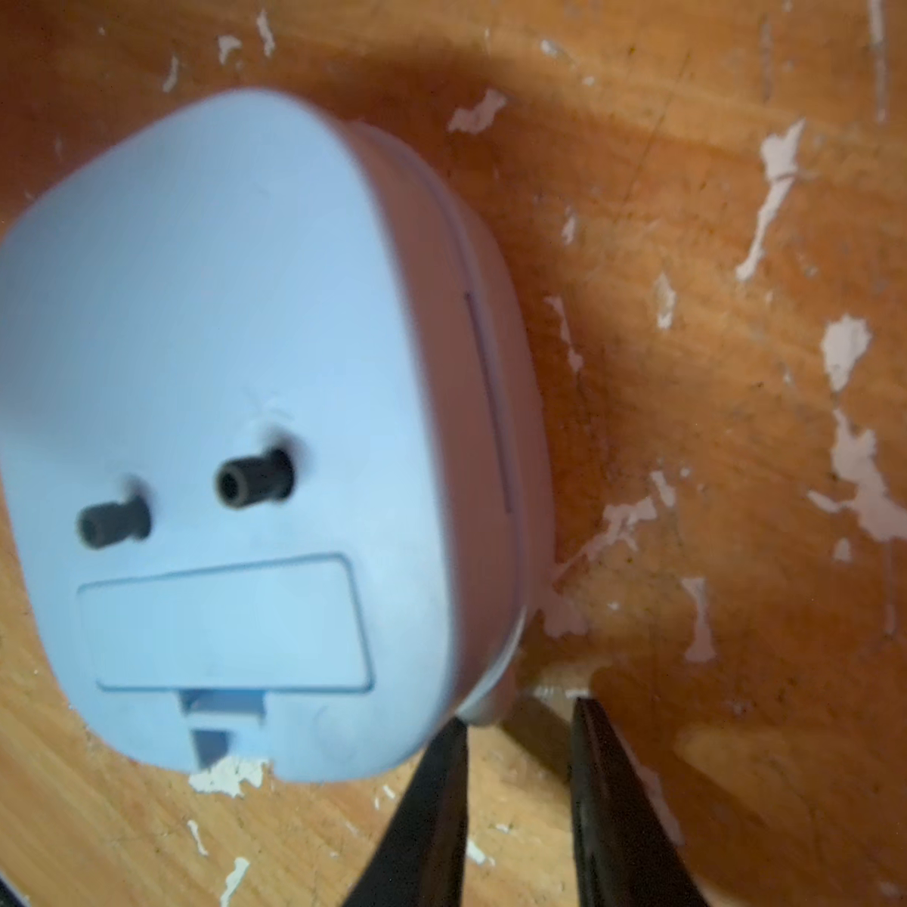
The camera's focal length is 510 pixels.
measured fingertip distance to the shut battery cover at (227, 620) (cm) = 5.5
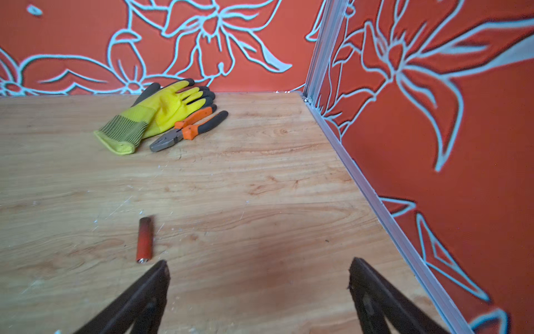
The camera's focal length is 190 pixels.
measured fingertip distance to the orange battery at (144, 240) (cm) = 18.9
